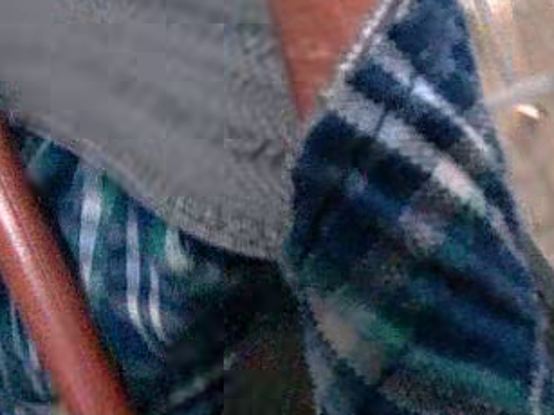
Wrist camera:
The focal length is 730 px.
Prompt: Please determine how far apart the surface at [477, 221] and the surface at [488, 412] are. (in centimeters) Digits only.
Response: 1.5

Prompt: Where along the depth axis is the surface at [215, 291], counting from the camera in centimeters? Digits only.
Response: 9.4

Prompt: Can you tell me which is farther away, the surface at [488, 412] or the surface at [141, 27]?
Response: surface at [141, 27]

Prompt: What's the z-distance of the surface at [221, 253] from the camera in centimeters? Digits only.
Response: 8.9

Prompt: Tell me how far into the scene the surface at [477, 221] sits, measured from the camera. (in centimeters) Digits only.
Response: 5.6

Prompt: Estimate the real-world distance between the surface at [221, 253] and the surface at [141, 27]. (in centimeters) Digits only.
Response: 3.1

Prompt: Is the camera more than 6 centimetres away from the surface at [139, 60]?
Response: Yes.

